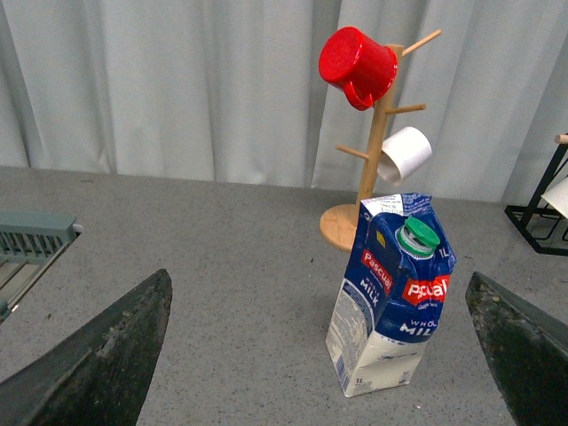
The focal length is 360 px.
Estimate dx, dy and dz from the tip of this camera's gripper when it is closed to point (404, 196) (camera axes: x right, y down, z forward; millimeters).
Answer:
(94, -37, 203)

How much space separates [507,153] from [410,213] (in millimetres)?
507

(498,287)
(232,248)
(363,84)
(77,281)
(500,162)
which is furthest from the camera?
(500,162)

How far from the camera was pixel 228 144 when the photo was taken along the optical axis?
26.93 inches

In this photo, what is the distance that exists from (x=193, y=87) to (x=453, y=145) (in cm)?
48.8

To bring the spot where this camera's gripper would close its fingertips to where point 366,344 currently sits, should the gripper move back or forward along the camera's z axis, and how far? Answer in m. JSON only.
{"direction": "forward", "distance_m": 0.209}

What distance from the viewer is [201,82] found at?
0.615 m

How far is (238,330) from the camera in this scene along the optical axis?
0.419 meters

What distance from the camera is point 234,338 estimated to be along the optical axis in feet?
1.342

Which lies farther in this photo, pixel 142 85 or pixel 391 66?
pixel 142 85

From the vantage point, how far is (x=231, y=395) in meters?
0.353

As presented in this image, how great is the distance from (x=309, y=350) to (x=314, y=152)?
0.395 m

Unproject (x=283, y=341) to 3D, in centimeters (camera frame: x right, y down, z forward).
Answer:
(0.1, 14.2, 41.1)

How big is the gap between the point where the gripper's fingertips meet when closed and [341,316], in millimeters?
285

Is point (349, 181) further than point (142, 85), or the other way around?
point (349, 181)

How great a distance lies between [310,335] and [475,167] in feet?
1.601

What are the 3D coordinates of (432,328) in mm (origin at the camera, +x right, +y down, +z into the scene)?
(118, 87, 277)

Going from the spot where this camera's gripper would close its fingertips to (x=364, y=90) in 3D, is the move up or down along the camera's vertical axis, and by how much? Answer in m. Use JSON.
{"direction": "up", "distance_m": 0.172}

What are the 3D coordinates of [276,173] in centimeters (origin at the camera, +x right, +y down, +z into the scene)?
(-1.3, -8.9, 70.4)

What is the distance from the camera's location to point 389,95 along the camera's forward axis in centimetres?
46.8

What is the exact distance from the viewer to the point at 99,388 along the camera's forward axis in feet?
0.221

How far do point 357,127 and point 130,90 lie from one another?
408mm

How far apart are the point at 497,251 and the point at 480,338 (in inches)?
22.58

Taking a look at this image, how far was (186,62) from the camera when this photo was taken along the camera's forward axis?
596 millimetres

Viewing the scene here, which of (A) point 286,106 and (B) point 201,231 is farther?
(A) point 286,106

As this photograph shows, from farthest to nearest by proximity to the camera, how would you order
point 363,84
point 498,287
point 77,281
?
point 77,281, point 363,84, point 498,287

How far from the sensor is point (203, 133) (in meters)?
0.666
